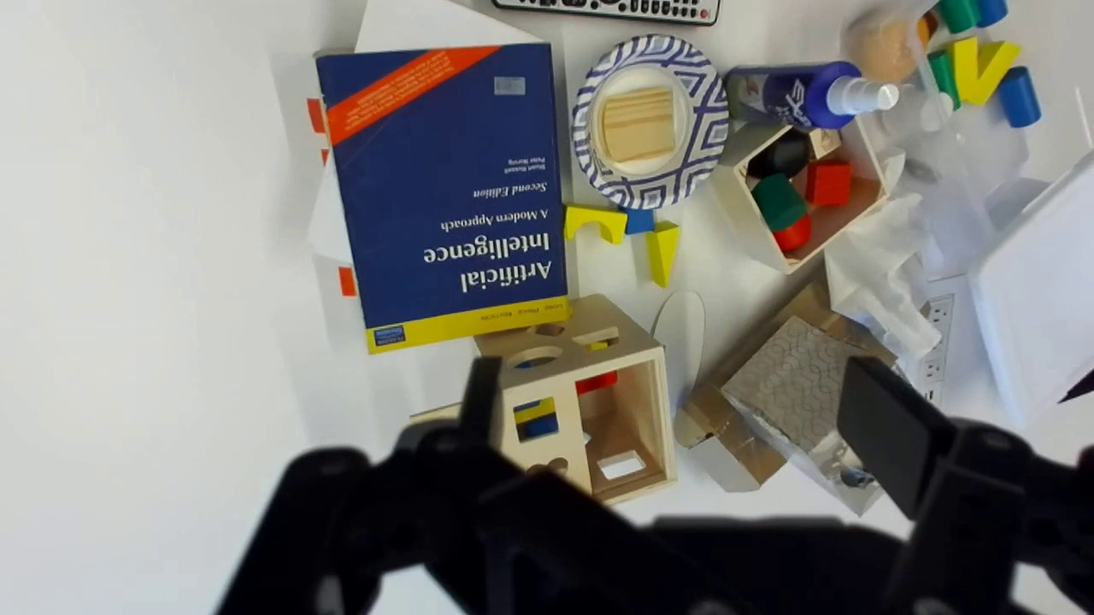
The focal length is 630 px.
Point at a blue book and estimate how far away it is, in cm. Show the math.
Pixel: (452, 188)
Endpoints: (432, 50), (478, 333)
Size in the image = √((478 − 432)² + (333 − 50)²) = 287 px
Actual size ≈ 24.0 cm
Depth = focal length × actual size / size in the image = 630 × 24.0 / 287 = 52.7 cm
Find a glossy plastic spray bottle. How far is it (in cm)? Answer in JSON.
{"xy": [783, 94], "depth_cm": 51.8}
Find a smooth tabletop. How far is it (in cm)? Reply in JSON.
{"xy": [172, 299], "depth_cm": 53.6}
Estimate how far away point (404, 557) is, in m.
0.12
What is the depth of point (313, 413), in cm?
60.6
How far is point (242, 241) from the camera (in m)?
0.54
